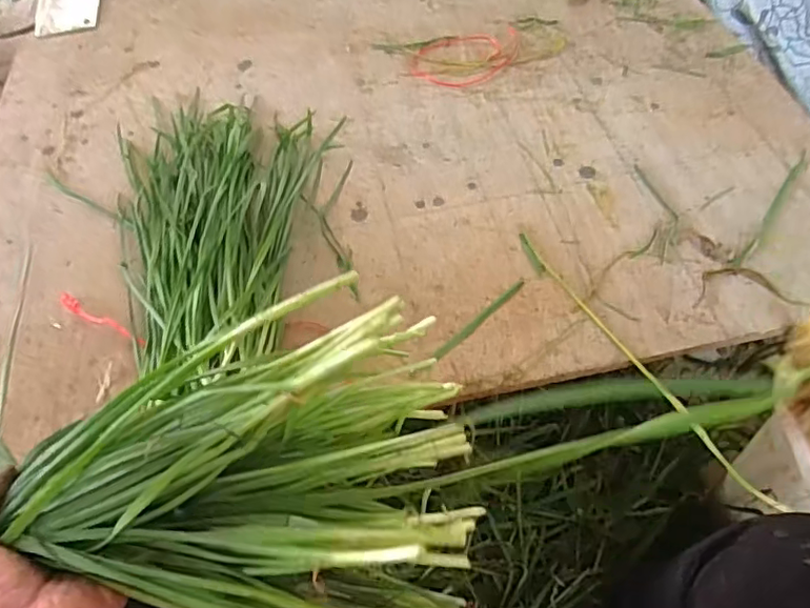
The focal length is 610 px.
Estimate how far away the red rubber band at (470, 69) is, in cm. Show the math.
Edge pixels: (410, 69), (517, 54)
Real span ≈ 13.5 cm
Span in the image = √((517 - 410)² + (69 - 54)²) = 108 px
Distance from the camera = focal length · real span / span in the image = 610 · 13.5 / 108 = 76.2 cm
